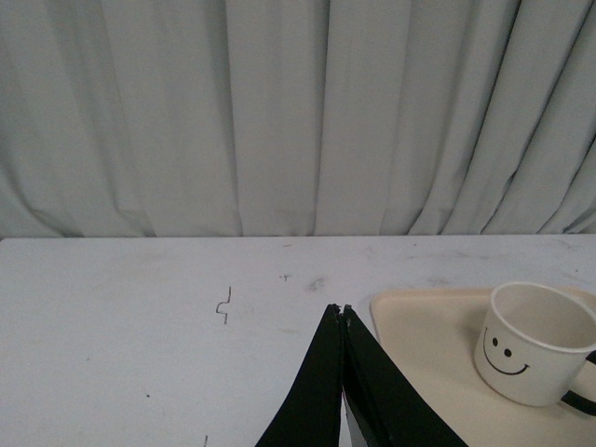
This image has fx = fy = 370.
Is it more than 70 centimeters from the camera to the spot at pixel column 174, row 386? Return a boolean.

False

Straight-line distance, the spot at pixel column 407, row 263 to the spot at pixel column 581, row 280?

24.5 centimeters

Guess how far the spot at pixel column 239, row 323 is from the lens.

44.8 centimeters

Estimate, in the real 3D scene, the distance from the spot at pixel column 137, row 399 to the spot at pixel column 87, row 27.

41.2 centimeters

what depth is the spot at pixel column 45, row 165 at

51.8 centimeters

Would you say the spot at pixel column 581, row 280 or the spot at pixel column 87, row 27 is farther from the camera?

The spot at pixel column 581, row 280

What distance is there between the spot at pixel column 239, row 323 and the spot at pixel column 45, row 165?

35.8 centimeters

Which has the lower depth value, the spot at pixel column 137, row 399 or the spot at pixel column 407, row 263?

The spot at pixel column 137, row 399

